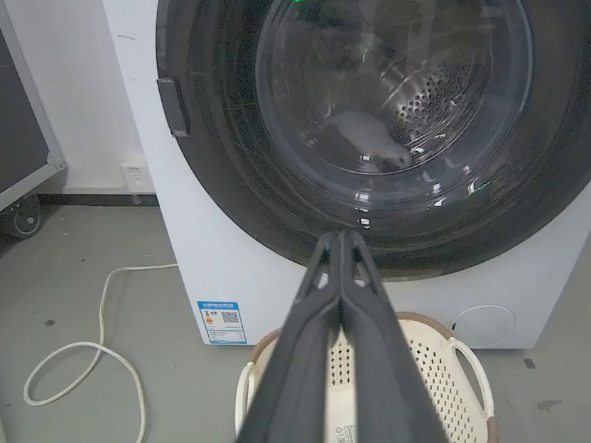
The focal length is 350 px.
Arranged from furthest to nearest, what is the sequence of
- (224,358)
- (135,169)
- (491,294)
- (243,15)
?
1. (135,169)
2. (224,358)
3. (491,294)
4. (243,15)

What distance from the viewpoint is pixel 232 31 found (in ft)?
1.19

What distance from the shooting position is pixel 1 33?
0.94m

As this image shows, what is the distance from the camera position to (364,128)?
44.3cm

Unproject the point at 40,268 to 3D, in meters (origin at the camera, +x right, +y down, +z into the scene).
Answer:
(-0.657, 0.123, 0.977)

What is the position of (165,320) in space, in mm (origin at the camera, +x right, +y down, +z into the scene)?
(-269, 209, 770)

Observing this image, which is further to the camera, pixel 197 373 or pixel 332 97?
pixel 197 373

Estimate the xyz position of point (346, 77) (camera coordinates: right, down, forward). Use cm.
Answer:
(6.2, -17.4, 41.4)

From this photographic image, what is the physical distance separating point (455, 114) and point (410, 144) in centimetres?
6.7

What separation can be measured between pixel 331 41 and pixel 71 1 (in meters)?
0.87

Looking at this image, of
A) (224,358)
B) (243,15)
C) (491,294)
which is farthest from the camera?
(224,358)

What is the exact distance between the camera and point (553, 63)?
0.31m

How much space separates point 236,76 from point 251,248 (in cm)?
24.2

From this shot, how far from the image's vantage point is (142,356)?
27.50 inches

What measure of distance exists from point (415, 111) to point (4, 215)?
3.790ft

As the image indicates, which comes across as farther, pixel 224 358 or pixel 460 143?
pixel 224 358

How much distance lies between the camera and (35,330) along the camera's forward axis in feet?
2.59

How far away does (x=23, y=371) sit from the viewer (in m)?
0.70

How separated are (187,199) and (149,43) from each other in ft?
0.63

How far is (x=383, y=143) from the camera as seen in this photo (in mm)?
449

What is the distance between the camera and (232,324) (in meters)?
0.62

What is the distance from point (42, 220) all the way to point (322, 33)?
3.869 feet
